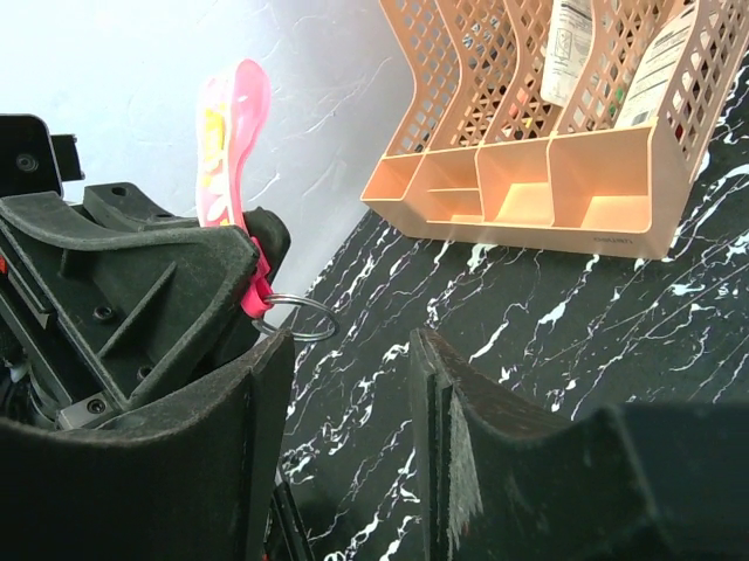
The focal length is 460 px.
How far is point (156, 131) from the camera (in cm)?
59.2
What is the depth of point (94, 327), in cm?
16.9
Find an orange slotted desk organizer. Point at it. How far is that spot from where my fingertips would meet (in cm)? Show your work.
Where the fingertips would meet: pixel (350, 336), depth: about 14.9 cm
Orange slotted desk organizer: pixel (487, 164), depth: about 45.6 cm
Ahead = object depth - fingertip depth = 45.6 - 14.9 = 30.7 cm
Right of the fingertips: about 11.9 cm
Down from the fingertips: about -13.7 cm
Total distance = sqrt(ahead^2 + right^2 + down^2) = sqrt(30.7^2 + 11.9^2 + (-13.7)^2) = 35.7 cm
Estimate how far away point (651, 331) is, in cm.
34.8
